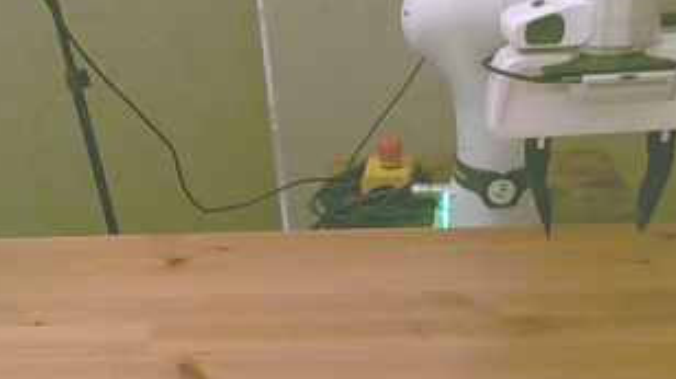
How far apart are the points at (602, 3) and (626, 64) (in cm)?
5.9
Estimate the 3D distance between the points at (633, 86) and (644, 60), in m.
0.023
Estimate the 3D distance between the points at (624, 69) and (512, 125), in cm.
10.0
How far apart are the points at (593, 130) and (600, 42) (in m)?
0.083
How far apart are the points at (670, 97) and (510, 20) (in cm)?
15.0
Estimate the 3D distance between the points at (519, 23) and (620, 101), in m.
0.111
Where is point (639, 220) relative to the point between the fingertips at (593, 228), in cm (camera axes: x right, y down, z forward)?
4.0, -0.7, -0.9
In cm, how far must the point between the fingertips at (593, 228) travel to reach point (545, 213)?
5.4
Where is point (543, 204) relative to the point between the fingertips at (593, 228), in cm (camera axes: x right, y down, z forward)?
-5.2, -2.0, -2.4
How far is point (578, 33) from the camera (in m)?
0.675
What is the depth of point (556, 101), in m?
0.721
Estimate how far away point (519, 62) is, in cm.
69.7
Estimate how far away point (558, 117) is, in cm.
72.7
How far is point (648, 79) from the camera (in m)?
0.715
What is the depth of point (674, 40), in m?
0.704
